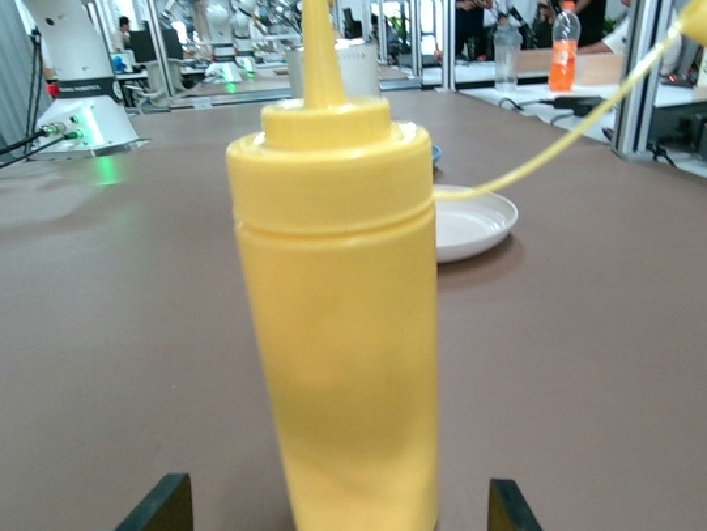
i need to know: does the cream plate at (472, 225) go farther from the camera or closer to the camera when it's moved to the glossy yellow plastic squeeze bottle?
closer
To put the glossy yellow plastic squeeze bottle where the cream plate at (472, 225) is, should it go right or left in the photo?
right
